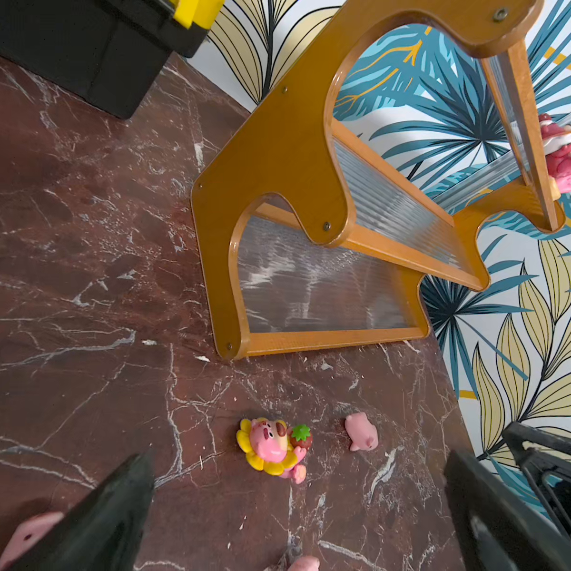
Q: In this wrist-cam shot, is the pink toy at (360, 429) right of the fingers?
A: yes
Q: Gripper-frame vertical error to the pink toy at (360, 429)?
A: 23.4 cm down.
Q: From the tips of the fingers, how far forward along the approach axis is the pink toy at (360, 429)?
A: About 20.9 cm.
